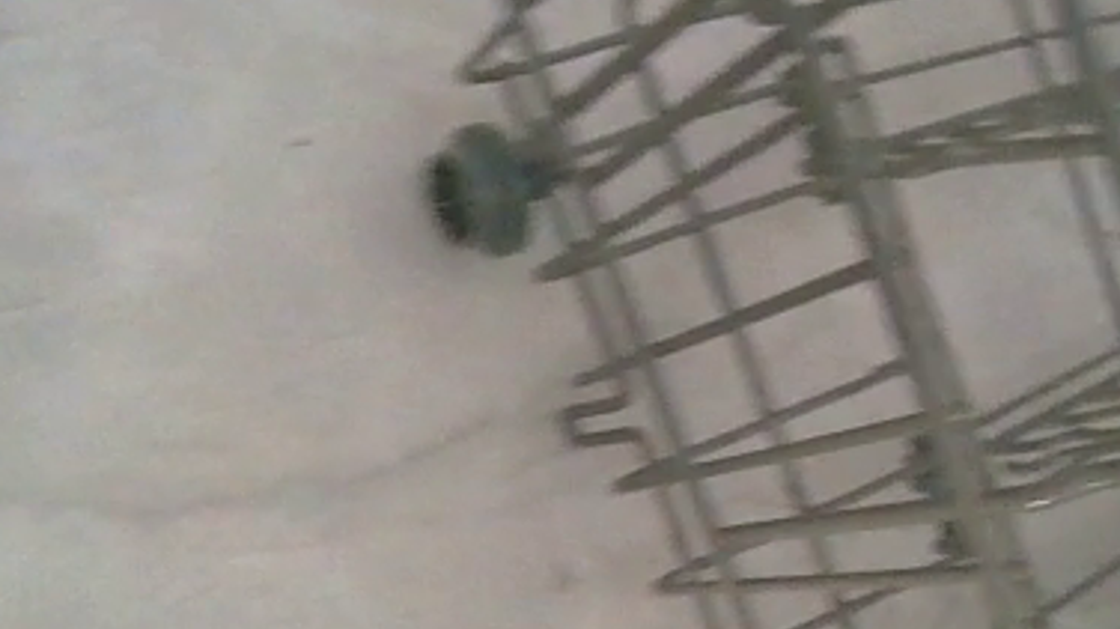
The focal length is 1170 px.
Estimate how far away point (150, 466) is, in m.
0.287
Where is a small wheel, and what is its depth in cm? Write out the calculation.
Location: (484, 183)
Edges: (441, 152), (529, 241)
Apparent span = √((529 − 441)² + (241 − 152)²) = 125 px
Real span ≈ 3.3 cm
Depth = focal length × real span ÷ apparent span = 1170 × 3.3 ÷ 125 = 30.9 cm
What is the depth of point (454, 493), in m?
0.326
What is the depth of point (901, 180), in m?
0.425
